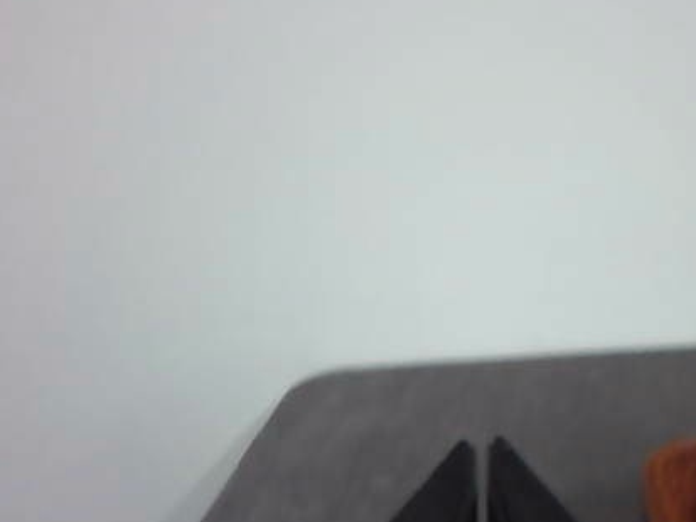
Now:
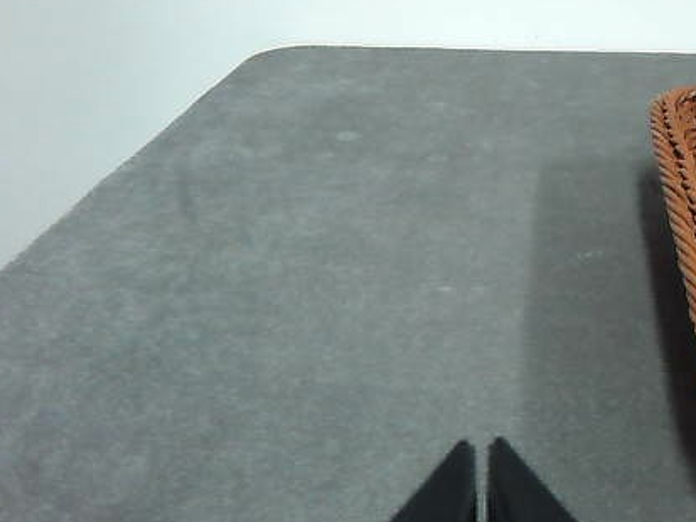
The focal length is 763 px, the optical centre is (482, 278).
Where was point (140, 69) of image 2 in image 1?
[191, 404]
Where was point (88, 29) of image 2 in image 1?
[146, 376]
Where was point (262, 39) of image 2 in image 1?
[298, 367]
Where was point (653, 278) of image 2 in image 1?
out of view
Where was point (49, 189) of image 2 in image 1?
[105, 515]
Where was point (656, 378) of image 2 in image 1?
out of view
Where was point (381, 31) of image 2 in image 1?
[402, 353]
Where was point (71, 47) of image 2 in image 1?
[131, 392]
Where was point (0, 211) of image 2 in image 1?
out of view
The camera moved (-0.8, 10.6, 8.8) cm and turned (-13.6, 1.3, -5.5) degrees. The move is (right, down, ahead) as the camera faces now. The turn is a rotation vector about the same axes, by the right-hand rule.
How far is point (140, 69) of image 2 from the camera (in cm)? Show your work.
Same point in image 1: (191, 404)
Lens distortion: small
Without the rotation = (191, 404) rotated by (13.6, -1.3, 5.5) degrees = (171, 193)
Disparity in y = 193 - 69 = 124 px
Pixels from centre = 193 - 278 = -85 px
Depth = (focal length * move down - pixels from centre * move ahead) / disparity = (763 * 10.6 - (-85) * 8.8) / 124 = (8087.8 - (-748)) / 124 = 8835.8 / 124 = 71.3 cm
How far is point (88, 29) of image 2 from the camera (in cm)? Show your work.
Same point in image 1: (146, 376)
Lens distortion: small
Without the rotation = (146, 376) rotated by (13.6, -1.3, 5.5) degrees = (125, 160)
Disparity in y = 160 - 29 = 131 px
Pixels from centre = 160 - 278 = -118 px
Depth = (focal length * move down - pixels from centre * move ahead) / disparity = (763 * 10.6 - (-118) * 8.8) / 131 = (8087.8 - (-1038.4)) / 131 = 9126.2 / 131 = 69.7 cm
